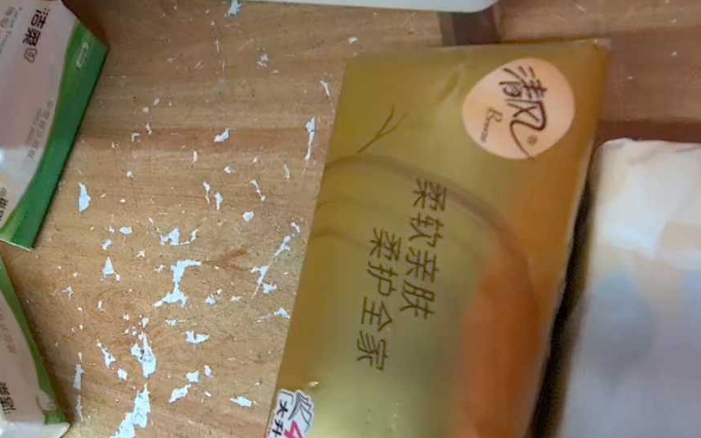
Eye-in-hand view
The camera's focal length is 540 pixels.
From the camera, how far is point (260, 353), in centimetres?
Estimated at 26.3 centimetres.
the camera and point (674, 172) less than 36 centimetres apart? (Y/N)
Y
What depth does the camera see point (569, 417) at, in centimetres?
Point (569, 417) sits about 17.6 centimetres away.
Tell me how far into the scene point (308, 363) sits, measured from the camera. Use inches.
Approximately 7.0 inches.
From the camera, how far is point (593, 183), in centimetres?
About 20.1 centimetres.
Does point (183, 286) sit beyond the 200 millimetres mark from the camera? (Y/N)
Y
